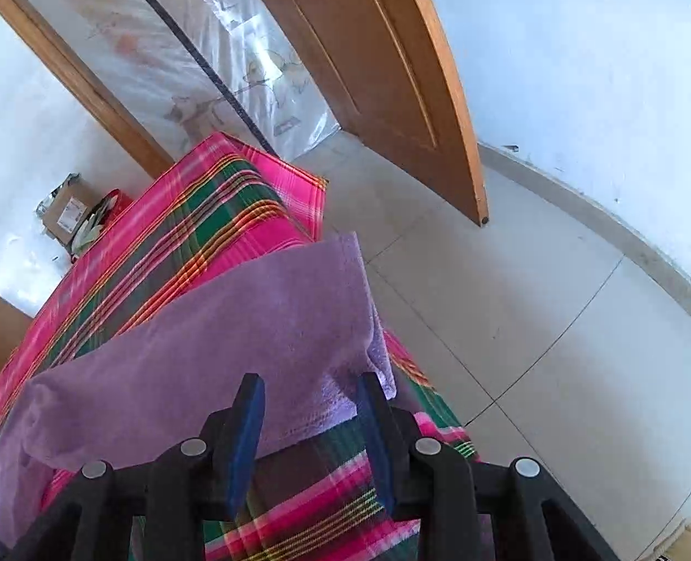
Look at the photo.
depth reading for the spot at pixel (374, 552) - 3.4 inches
farther from viewpoint the spot at pixel (303, 320) vs the spot at pixel (238, 100) - the spot at pixel (238, 100)
depth reading for the spot at pixel (292, 398) - 5.1 inches
distance camera to the spot at pixel (164, 394) - 6.3 inches
distance to the spot at pixel (376, 88) minus distance to the spot at pixel (414, 464) - 35.2 inches
point-to-point distance the spot at pixel (376, 88)–the spot at pixel (414, 464) - 44.0 inches
the spot at pixel (238, 100) ↔ the spot at pixel (374, 552) distance - 65.2 inches
